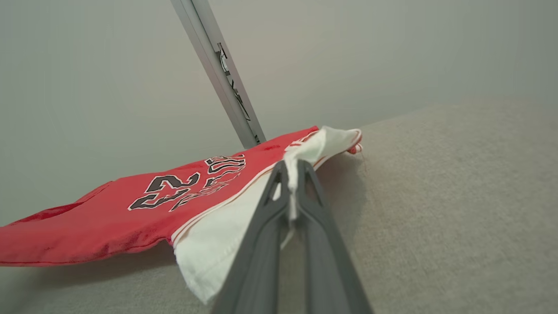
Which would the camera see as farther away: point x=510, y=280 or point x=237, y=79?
Point x=237, y=79 is farther.

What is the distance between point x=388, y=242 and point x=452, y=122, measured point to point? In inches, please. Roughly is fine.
approx 7 in

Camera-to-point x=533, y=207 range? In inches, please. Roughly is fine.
6 in or so.

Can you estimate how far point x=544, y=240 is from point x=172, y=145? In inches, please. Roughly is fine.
About 27 in.

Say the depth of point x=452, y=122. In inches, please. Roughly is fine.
Roughly 11 in.

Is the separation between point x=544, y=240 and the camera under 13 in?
Yes.

